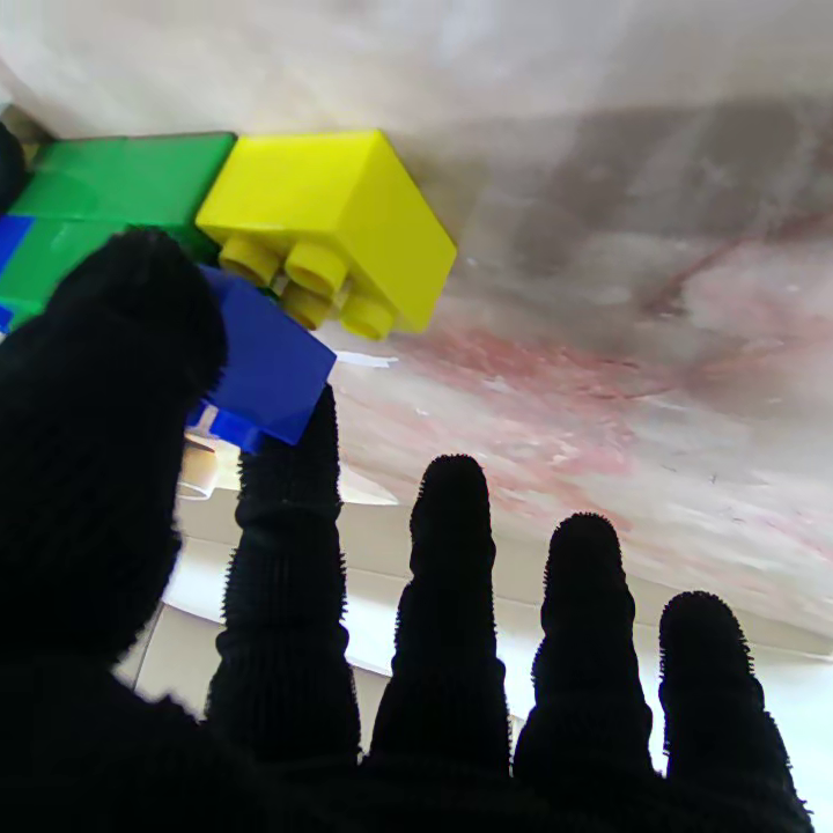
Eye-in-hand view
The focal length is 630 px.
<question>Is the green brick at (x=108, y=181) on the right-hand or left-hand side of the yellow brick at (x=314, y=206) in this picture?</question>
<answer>Left</answer>
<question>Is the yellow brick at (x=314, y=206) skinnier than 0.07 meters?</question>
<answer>Yes</answer>
